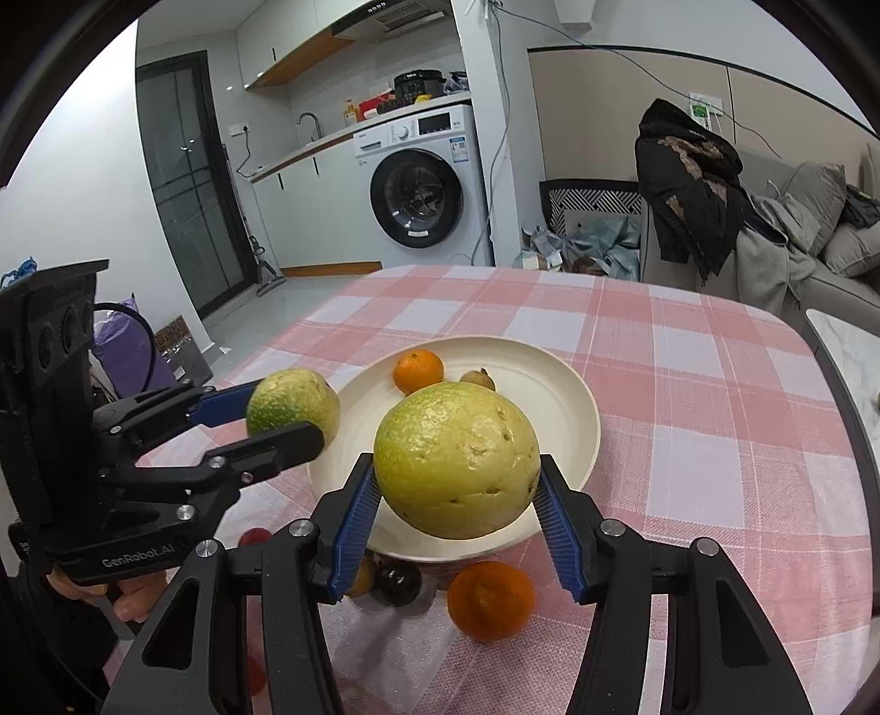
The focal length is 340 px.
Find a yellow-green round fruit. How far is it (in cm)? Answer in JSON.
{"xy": [456, 457], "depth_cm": 8.8}
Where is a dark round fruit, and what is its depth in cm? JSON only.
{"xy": [399, 582], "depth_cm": 14.0}
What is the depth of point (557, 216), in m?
1.574
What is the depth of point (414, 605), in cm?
14.6
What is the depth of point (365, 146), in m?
1.290
